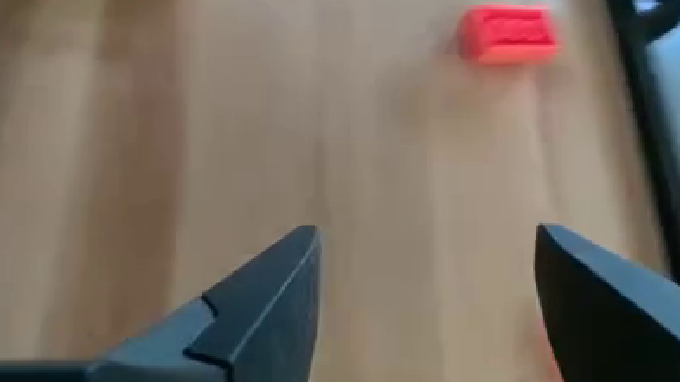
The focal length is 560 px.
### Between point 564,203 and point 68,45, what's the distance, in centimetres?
It's about 29.6 centimetres.

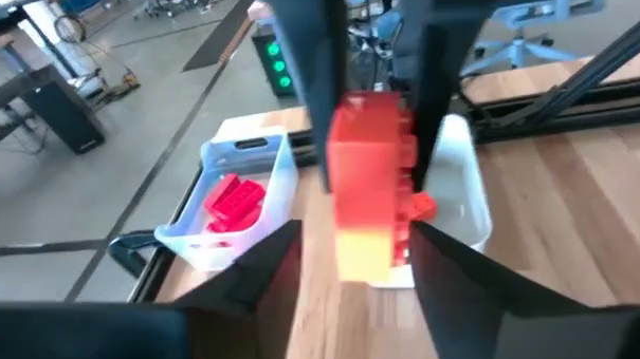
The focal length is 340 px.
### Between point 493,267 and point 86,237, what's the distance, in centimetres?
It's about 241.0 centimetres.

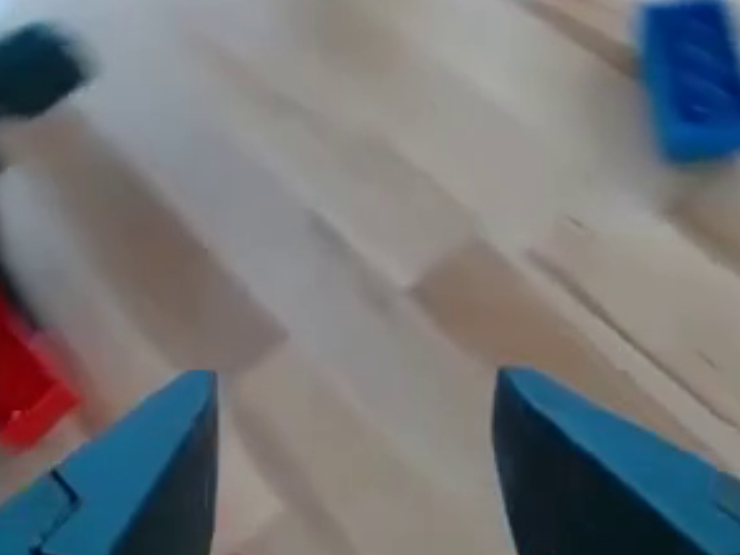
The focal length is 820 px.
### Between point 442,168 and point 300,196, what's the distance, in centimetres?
It's about 6.2 centimetres.

